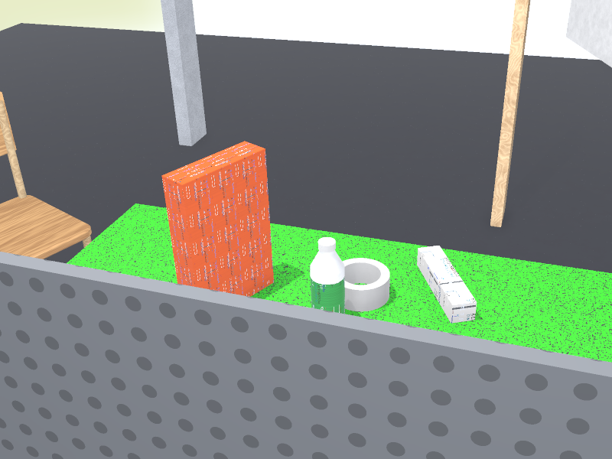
(1) Pick the nearer of the surface at <545, 283> and the surface at <514, 421>. Tell me briefly.
Solution: Going with the surface at <514, 421>.
(2) the surface at <246, 400> further from lens than the box @ <446, 284>
Write 1 for yes and 0 for no.
Solution: 0
(3) What is the direct line distance between the bottle @ <327, 278> and the surface at <514, 421> in feet? Answer in a sentence.
Solution: That's roughly 2 feet.
(4) what depth is the bottle @ <327, 278> at
Answer in feet. Tell me briefly.
Solution: 4 feet from the camera.
(5) At what distance from the camera does the surface at <388, 274> appear in feet? Tell me briefly.
Solution: Roughly 4 feet.
